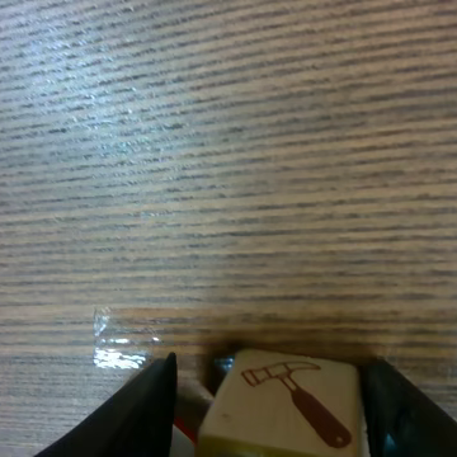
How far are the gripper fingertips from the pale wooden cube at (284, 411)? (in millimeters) 14mm.
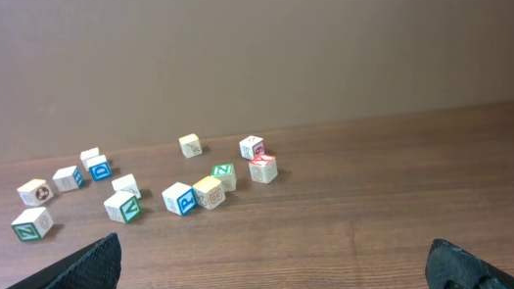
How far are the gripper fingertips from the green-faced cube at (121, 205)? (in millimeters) 386mm.
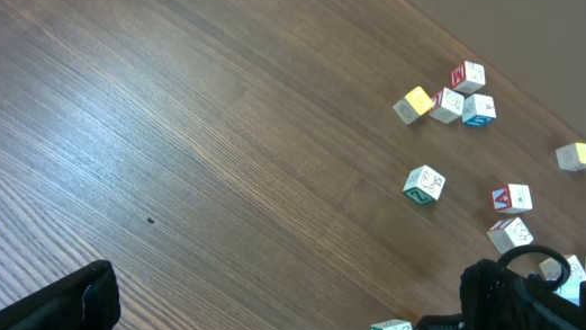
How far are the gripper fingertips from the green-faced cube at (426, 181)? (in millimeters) 342mm.
